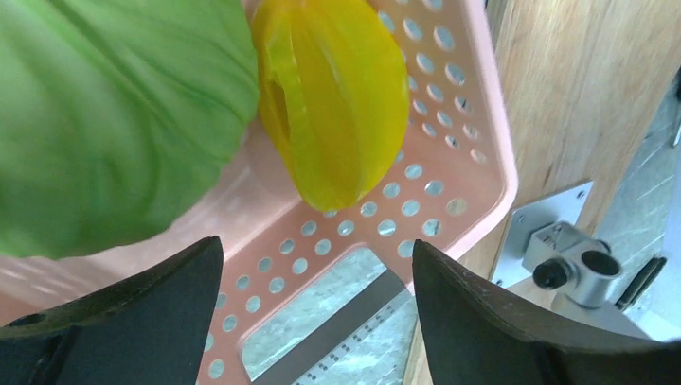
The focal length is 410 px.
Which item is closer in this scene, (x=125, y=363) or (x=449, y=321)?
(x=125, y=363)

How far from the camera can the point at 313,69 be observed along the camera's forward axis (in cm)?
13.6

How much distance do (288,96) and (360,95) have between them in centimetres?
2.4

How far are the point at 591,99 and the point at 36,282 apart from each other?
0.355 meters

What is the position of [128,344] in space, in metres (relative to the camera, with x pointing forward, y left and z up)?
(0.081, 0.043, -0.031)

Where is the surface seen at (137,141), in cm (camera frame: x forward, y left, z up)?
(9.6, 4.8, 1.2)

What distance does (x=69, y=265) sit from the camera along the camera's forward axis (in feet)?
0.585

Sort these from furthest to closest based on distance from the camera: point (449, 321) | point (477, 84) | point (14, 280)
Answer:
point (14, 280) → point (477, 84) → point (449, 321)

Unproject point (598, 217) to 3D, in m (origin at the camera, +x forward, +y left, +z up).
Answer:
(0.416, -0.262, -0.025)

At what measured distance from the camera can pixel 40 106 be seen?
0.272 ft

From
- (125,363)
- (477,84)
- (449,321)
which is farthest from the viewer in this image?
(477,84)

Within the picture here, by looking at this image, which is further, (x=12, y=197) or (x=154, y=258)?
(x=154, y=258)

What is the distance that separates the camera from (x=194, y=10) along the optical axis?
91mm

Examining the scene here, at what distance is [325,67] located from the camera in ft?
0.440

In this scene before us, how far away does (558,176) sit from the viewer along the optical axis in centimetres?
33.3

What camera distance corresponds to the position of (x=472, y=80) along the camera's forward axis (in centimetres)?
14.0

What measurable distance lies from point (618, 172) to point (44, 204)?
440 mm

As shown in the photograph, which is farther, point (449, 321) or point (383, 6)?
point (383, 6)

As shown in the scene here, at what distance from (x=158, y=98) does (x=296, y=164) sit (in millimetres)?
66

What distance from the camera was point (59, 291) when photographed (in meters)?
0.183

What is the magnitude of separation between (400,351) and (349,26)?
0.329 meters

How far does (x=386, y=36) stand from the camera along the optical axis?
146mm

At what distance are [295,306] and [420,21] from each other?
0.202m
